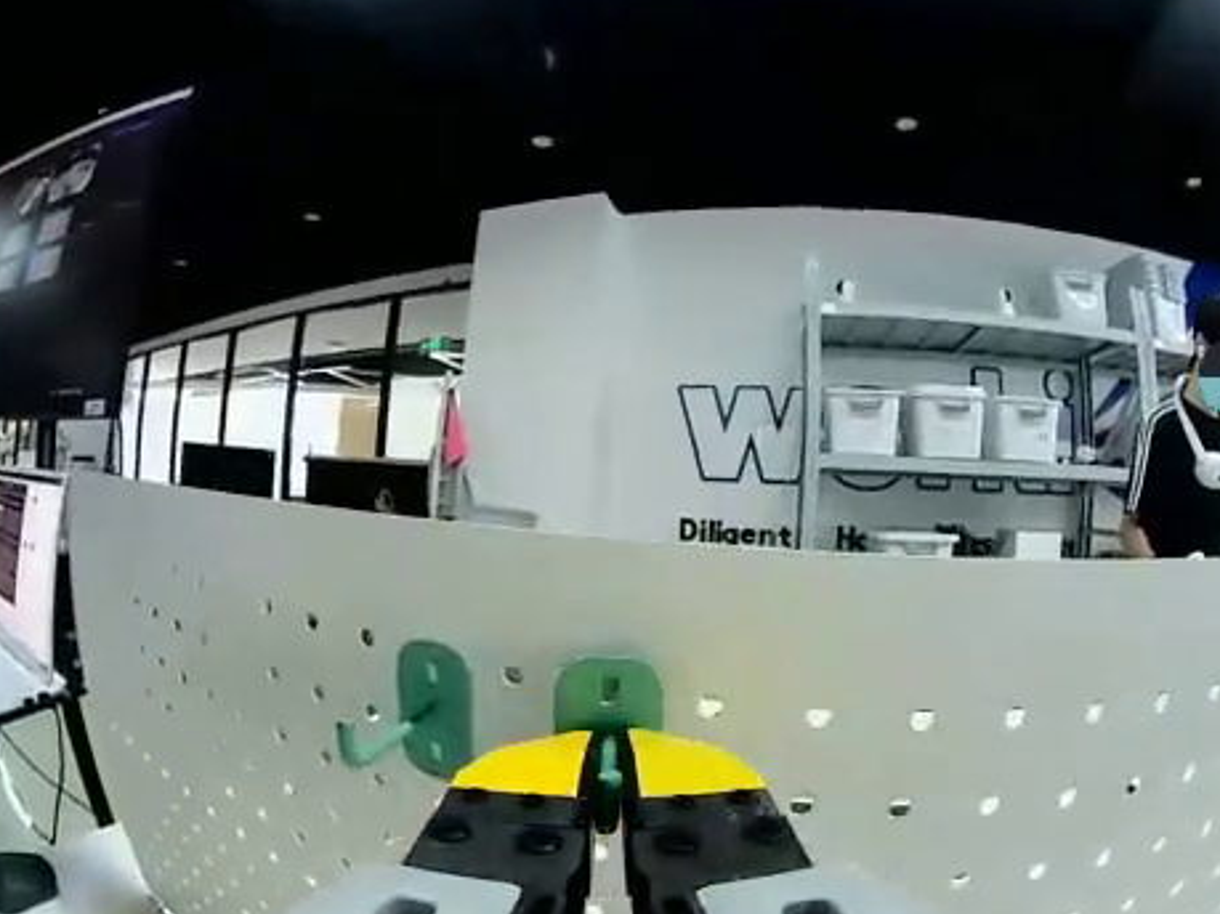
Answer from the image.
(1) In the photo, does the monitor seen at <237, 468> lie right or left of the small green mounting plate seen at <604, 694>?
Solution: Left.
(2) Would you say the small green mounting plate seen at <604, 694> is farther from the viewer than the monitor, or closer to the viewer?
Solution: Closer.
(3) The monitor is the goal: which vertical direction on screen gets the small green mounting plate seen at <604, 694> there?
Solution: Up.
